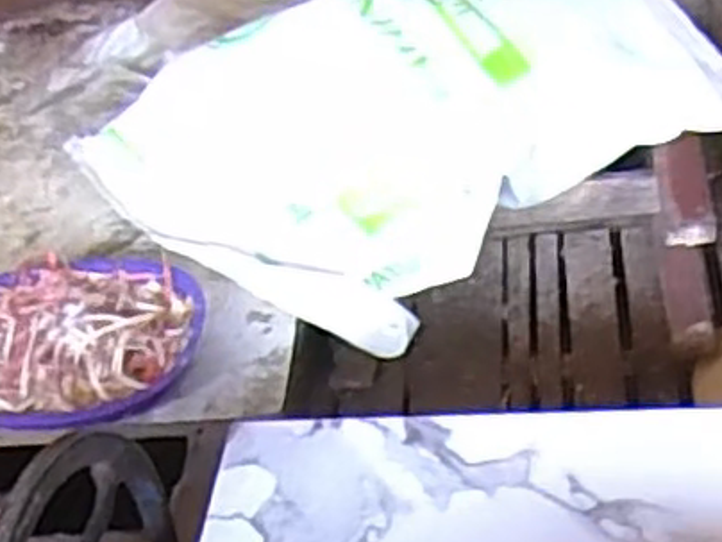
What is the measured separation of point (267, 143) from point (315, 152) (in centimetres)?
5.6

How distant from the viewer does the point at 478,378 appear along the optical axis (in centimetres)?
135.9

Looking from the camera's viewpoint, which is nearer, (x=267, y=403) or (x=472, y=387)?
(x=267, y=403)

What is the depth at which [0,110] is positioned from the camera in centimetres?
163.2

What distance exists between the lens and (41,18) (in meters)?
1.830

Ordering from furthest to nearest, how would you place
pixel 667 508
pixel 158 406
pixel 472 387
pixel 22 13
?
1. pixel 22 13
2. pixel 472 387
3. pixel 158 406
4. pixel 667 508

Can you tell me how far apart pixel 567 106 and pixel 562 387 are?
1.102 ft

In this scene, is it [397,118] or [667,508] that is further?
[397,118]

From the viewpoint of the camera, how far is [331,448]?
2.761 ft

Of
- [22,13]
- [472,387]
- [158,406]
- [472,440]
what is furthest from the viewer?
[22,13]

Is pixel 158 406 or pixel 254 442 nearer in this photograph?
pixel 254 442

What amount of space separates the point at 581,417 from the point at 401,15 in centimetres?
57.4

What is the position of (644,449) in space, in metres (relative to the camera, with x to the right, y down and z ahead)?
(0.206, 0.130, 0.785)

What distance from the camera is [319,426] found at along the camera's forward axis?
86.2 cm

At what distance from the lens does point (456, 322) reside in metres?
1.421

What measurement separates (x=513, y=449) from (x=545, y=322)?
610mm

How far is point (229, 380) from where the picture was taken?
47.00 inches

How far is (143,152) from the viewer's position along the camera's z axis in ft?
4.261

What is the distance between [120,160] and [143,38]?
0.363 metres

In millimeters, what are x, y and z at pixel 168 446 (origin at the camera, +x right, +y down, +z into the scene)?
(-194, 179, 1152)

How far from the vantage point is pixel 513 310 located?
4.671ft

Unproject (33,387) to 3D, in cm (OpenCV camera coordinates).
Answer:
(-32.2, 11.7, 114.3)

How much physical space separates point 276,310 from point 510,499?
0.529m
